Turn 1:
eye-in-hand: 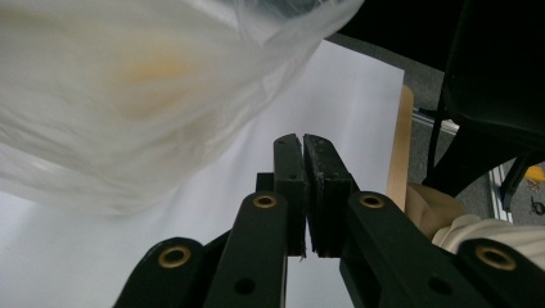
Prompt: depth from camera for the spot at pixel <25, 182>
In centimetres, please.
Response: 26.9 cm

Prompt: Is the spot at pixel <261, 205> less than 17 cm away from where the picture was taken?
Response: yes

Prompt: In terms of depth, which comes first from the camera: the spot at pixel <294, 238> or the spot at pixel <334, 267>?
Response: the spot at pixel <294, 238>

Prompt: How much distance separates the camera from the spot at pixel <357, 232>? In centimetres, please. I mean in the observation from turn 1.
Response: 6.7 cm

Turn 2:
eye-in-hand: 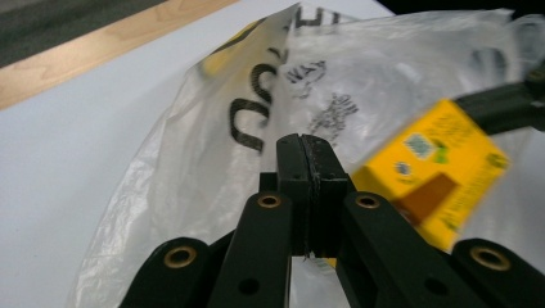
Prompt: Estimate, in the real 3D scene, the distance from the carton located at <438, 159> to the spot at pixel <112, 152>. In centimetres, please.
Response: 19.6 cm

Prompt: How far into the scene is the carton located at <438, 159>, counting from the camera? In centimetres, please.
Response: 10.9 cm

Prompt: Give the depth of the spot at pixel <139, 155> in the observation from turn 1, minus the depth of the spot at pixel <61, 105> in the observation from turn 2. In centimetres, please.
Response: 10.0 cm

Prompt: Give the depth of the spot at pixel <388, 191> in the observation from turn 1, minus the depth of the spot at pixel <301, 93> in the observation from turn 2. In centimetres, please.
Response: 12.2 cm

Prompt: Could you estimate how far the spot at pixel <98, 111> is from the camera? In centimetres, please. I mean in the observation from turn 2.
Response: 20.5 cm

